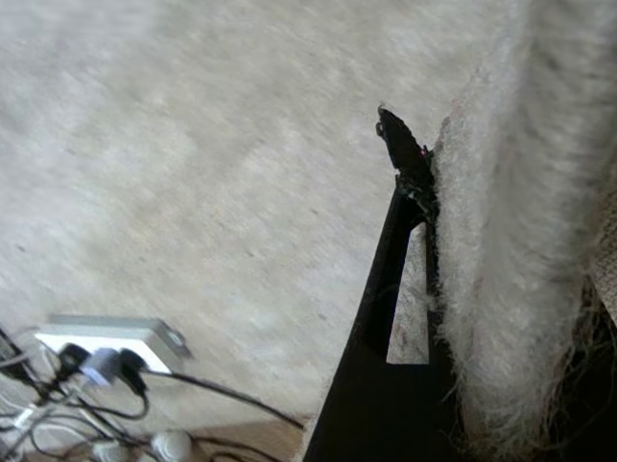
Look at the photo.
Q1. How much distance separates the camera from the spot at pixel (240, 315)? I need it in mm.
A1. 668

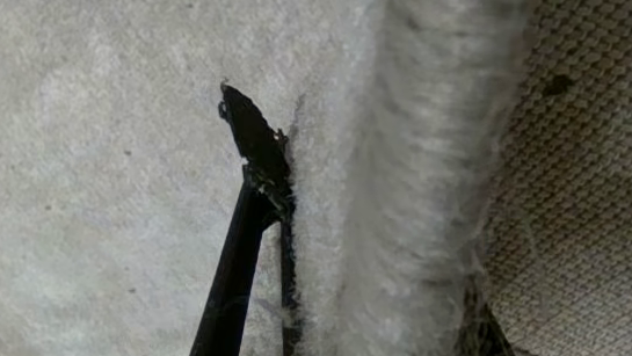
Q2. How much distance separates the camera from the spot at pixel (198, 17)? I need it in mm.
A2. 388

